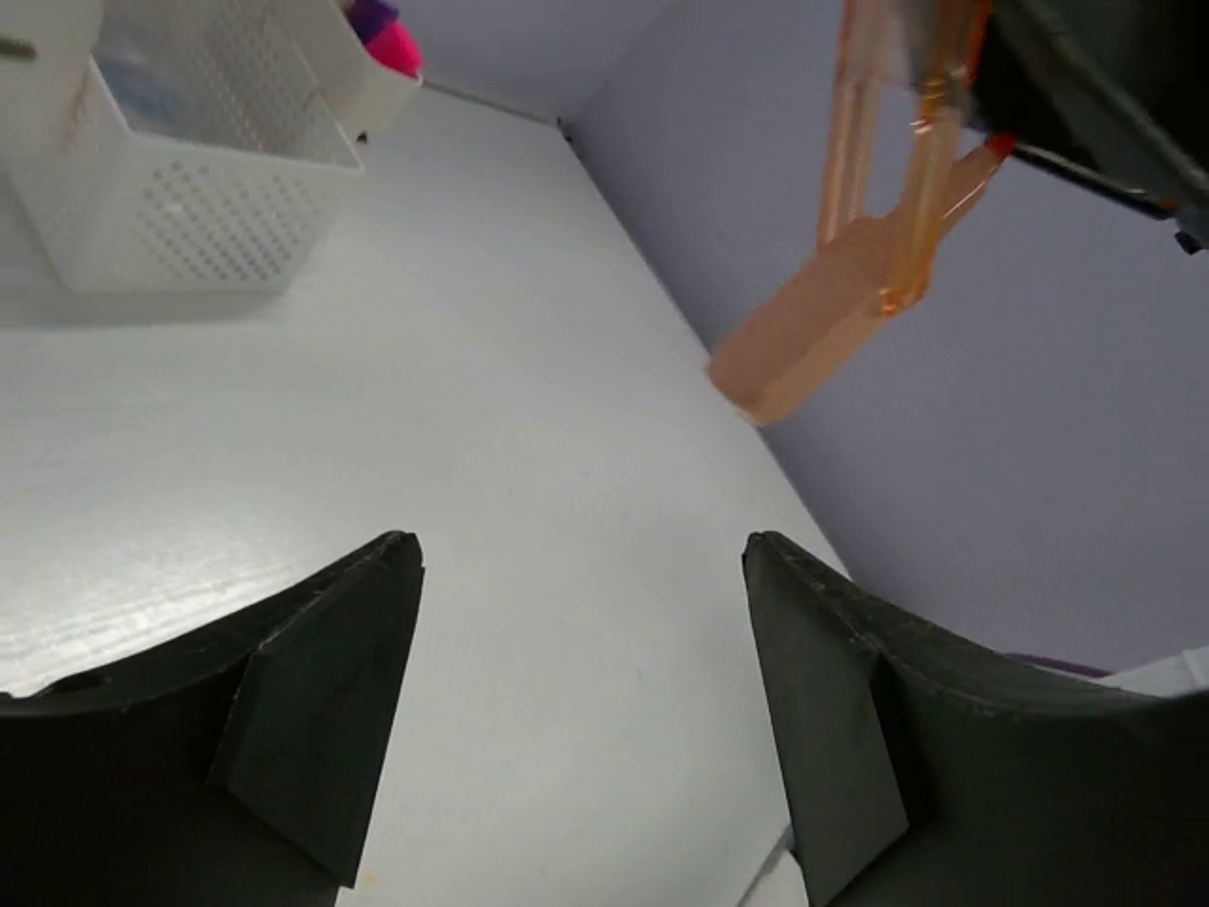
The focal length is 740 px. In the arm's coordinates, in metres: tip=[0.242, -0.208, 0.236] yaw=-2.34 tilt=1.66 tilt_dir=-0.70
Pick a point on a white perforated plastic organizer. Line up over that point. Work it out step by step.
White perforated plastic organizer: at (216, 208)
Where the gripper would land: (209, 847)
Error right in the picture ≈ -0.114 m
Error up in the picture ≈ 0.242 m
Picture right, in the arm's axes = (cos(yaw), sin(yaw)) = (cos(-2.34), sin(-2.34)) = (-0.696, -0.718)
Picture up, in the arm's axes = (-sin(yaw), cos(yaw)) = (0.718, -0.696)
Move = error right × picture right + error up × picture up = -0.114 × (-0.696, -0.718) + 0.242 × (0.718, -0.696) = (0.253, -0.087) m
Target = tip + move = (0.242, -0.208) + (0.253, -0.087) = (0.495, -0.295) m
Length of the move = √(0.253² + (-0.087)²) = 0.268 m
Lined up before moving (within 0.02 m)? 0.268 ≥ 0.02, so no
